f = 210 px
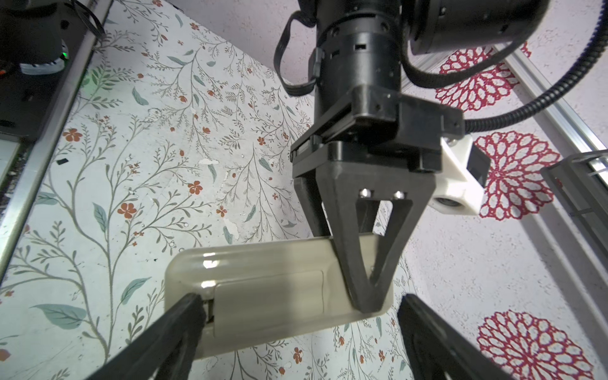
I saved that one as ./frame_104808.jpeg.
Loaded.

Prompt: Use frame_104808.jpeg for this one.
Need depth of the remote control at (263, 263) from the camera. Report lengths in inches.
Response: 4.3 inches

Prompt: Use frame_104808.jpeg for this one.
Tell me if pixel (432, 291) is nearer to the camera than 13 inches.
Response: No

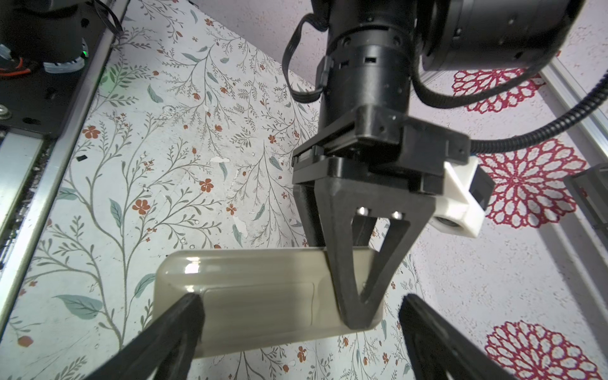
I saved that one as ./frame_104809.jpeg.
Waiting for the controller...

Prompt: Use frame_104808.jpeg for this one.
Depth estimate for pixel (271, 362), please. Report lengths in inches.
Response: 10.4 inches

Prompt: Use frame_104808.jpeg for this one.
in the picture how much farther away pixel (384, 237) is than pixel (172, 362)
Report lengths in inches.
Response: 2.0 inches

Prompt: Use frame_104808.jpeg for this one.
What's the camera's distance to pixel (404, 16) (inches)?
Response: 5.4 inches

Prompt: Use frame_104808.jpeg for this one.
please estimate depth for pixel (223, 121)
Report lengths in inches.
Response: 14.7 inches

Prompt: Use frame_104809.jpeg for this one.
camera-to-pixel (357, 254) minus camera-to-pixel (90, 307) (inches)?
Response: -2.2 inches

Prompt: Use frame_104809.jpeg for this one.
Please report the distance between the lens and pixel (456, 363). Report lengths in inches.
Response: 2.5 inches

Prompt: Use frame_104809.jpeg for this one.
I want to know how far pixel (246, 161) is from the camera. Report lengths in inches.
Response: 14.0 inches

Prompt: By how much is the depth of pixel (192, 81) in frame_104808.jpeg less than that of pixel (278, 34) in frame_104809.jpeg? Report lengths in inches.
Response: 7.5 inches

